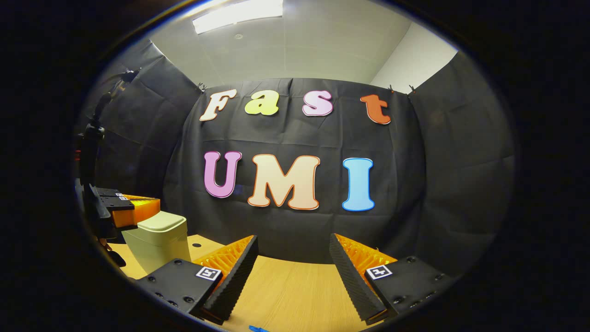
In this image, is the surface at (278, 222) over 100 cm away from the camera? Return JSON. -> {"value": false}
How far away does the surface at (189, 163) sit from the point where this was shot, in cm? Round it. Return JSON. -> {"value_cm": 85}
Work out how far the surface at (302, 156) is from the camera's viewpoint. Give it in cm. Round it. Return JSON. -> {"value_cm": 75}
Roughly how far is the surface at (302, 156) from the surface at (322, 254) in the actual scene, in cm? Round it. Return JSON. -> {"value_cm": 57}
